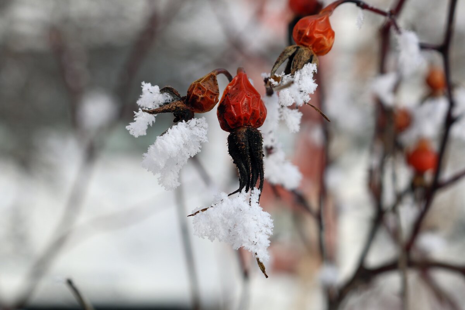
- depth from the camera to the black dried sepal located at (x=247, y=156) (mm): 123
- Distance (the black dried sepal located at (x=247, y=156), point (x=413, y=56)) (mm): 69
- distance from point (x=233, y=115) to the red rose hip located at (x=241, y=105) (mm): 3
